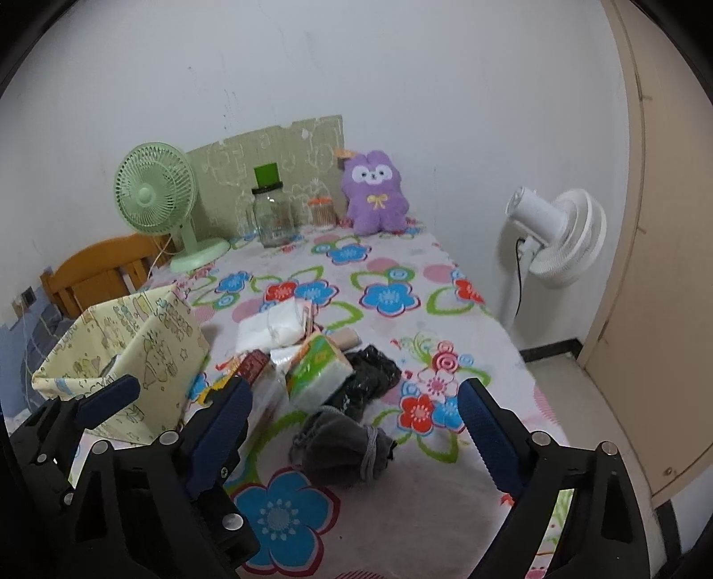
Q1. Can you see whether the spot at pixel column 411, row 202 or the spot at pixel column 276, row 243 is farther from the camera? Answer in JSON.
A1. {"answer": "spot at pixel column 411, row 202"}

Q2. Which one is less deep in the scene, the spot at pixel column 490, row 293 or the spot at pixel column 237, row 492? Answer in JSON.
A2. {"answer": "spot at pixel column 237, row 492"}

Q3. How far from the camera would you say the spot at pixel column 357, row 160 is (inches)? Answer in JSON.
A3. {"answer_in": 23.0}

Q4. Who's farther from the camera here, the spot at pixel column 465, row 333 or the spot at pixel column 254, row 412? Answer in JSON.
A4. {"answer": "spot at pixel column 465, row 333"}

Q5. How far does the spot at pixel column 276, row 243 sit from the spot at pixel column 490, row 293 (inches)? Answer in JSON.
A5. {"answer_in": 27.3}

